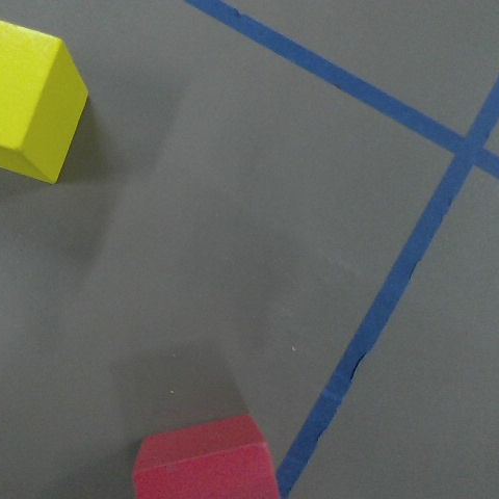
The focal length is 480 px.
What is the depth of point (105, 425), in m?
0.222
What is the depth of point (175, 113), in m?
0.237
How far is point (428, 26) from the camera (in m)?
0.241
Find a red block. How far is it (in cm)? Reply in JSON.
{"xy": [215, 460], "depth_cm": 17.6}
